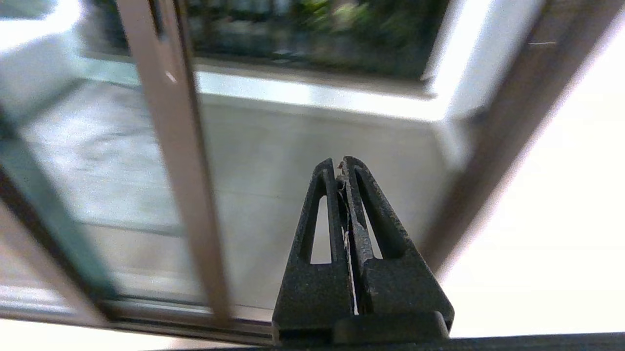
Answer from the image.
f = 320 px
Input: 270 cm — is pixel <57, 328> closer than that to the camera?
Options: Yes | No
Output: Yes
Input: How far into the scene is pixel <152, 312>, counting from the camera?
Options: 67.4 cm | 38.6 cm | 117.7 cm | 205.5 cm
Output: 117.7 cm
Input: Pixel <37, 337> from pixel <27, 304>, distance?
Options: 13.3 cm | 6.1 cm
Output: 13.3 cm
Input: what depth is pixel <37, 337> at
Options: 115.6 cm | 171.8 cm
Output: 115.6 cm
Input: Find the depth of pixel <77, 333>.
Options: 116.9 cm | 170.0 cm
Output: 116.9 cm
